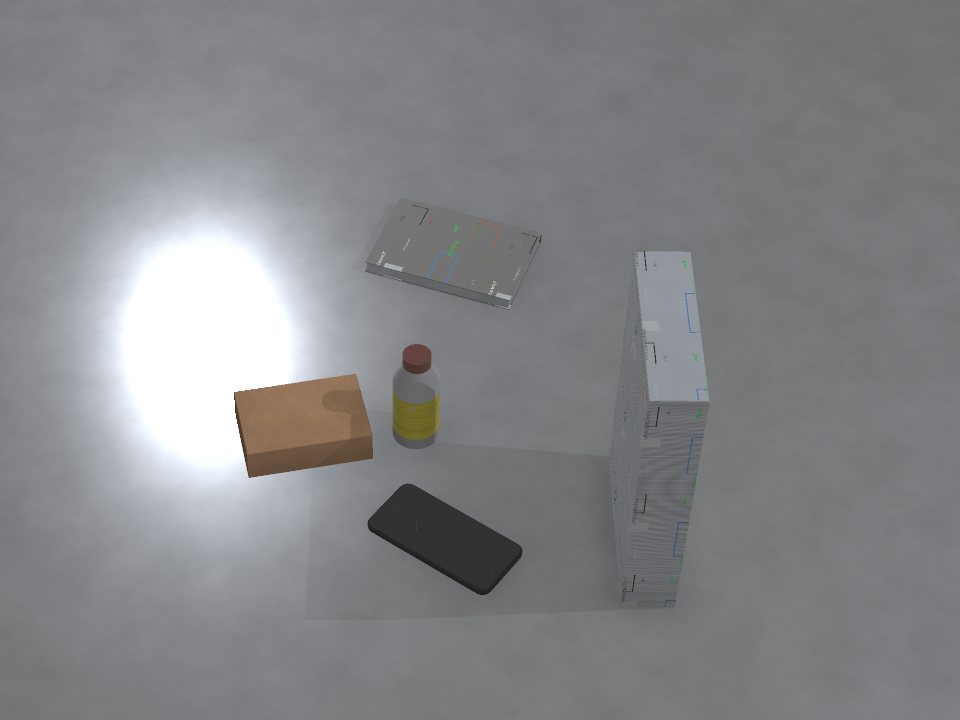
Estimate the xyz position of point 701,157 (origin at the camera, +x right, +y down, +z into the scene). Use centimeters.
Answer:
(26.9, -24.6, 253.0)

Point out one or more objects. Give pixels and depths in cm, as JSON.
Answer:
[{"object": "box", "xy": [657, 427], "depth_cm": 186.4}, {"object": "bottle", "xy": [416, 399], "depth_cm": 213.4}]

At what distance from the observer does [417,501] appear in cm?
213.0

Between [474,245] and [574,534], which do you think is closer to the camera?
[574,534]

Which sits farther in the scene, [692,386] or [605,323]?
[605,323]

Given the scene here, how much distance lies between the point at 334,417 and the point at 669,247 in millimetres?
487

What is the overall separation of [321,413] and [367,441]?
0.190 ft

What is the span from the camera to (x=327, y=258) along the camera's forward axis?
2.385 meters

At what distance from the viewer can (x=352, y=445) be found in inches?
84.85

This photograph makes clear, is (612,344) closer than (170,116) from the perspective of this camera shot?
Yes

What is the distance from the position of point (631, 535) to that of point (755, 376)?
37.4 centimetres

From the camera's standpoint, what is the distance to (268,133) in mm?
2533

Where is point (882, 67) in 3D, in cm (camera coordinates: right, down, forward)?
(51.5, -37.4, 266.3)

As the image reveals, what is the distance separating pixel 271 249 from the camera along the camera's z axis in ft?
7.848

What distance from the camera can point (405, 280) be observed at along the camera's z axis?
2362 mm

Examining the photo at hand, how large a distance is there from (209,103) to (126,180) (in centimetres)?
16.9

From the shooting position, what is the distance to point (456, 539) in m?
2.098

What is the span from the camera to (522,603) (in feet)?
6.743
